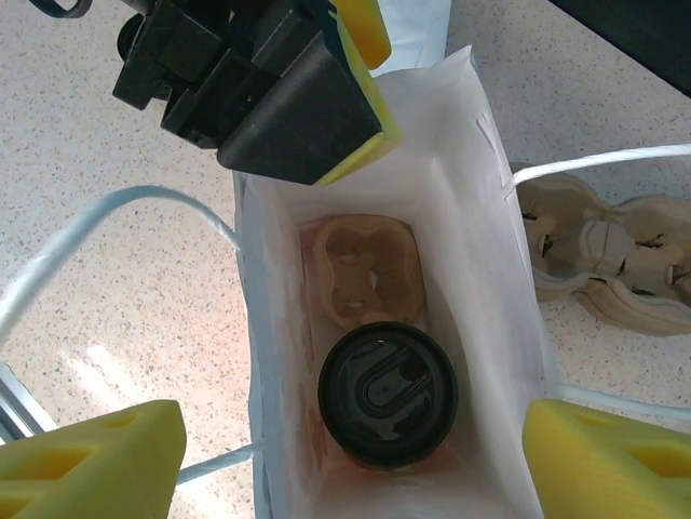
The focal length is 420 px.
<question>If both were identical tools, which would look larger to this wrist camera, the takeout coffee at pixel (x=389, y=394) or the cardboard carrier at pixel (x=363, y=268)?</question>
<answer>The takeout coffee</answer>
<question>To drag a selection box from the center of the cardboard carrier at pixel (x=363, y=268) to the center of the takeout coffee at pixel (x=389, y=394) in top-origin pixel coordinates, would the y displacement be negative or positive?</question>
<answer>Positive</answer>
